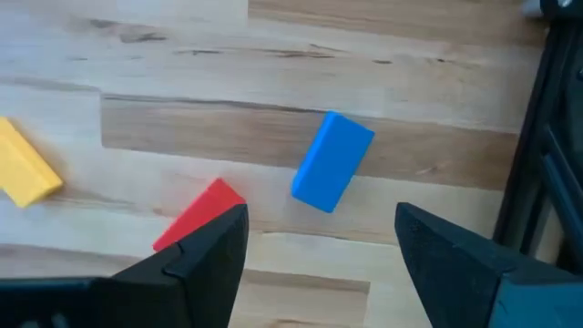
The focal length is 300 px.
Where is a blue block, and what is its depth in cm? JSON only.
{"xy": [342, 139], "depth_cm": 18.6}
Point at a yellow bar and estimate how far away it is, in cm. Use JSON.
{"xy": [29, 180], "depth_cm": 21.2}
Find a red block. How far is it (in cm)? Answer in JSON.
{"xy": [219, 197], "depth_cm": 21.6}
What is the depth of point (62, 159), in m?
0.223
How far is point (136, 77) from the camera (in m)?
0.208
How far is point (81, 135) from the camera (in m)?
0.218
